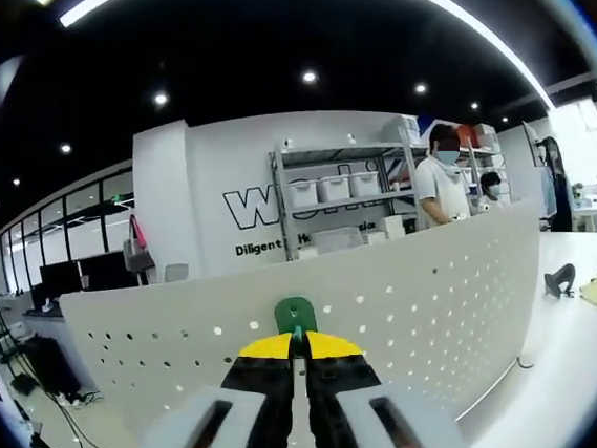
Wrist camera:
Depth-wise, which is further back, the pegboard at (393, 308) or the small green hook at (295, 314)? the pegboard
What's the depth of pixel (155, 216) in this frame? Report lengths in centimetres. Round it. About 203 cm from the camera.
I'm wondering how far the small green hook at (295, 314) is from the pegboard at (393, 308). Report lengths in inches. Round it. Roughly 3 in.
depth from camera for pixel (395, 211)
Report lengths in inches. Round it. Estimated at 111 in.
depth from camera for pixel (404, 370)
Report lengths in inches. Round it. Roughly 6 in.
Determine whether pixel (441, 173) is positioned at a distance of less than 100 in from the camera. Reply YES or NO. YES
